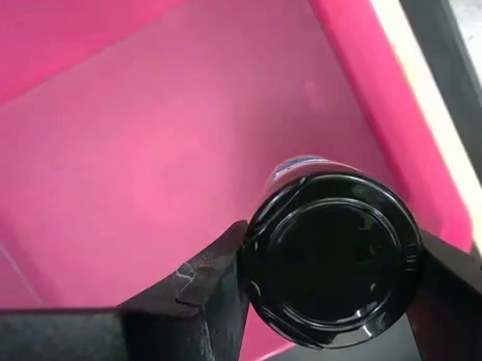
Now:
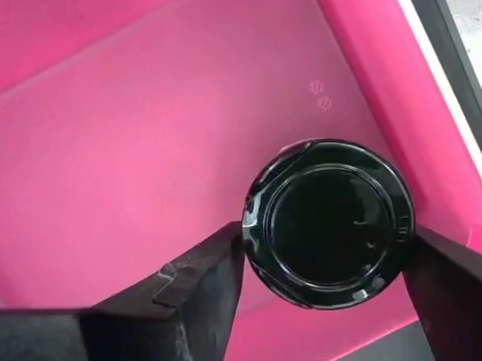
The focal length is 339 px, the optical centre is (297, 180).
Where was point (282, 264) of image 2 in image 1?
moved
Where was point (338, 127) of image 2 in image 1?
[331, 125]
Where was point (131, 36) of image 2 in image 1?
[140, 42]
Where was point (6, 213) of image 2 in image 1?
[30, 203]
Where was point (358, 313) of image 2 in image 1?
hidden
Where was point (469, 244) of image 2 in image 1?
[443, 233]
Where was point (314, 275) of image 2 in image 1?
moved
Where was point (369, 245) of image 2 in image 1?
moved
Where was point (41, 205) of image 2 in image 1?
[61, 196]
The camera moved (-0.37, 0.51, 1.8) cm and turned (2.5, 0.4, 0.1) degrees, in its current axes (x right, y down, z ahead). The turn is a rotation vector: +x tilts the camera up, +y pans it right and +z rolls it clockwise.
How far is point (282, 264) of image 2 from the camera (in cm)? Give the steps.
In image 1: it moved, so can't triangulate
Estimated depth ≈ 9.0 cm
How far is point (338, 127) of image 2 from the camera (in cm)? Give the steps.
In image 1: (331, 125)
Lens distortion: small
Corrected for the turn = (331, 125) rotated by (-2.5, -0.4, -0.1) degrees = (328, 140)
Parallax in y = 140 - 127 = 13 px
Pixels from centre = 140 - 180 = -40 px
Depth = (focal length * move down - pixels from centre * move ahead) / parallax = (339 * 0.51 - (-40) * 1.8) / 13 = (172.89 - (-72)) / 13 = 244.89 / 13 = 18.8 cm
